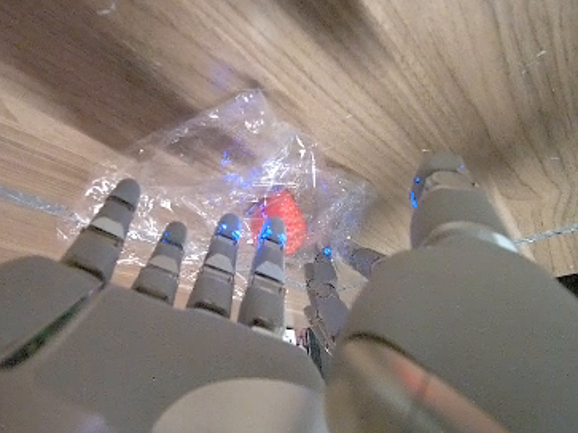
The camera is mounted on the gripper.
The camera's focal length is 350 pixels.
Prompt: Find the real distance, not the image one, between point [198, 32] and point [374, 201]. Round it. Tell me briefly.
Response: Estimated: 7in.

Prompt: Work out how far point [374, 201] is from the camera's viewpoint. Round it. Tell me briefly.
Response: I'd estimate 12in.

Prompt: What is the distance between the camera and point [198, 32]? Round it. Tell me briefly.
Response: Its depth is about 6in.

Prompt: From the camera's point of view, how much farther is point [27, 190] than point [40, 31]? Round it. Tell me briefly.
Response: Roughly 3in.

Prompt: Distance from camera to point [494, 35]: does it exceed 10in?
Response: no

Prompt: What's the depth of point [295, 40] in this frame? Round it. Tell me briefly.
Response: Estimated at 6in.

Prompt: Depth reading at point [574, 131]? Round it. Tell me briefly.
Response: Its depth is about 10in.

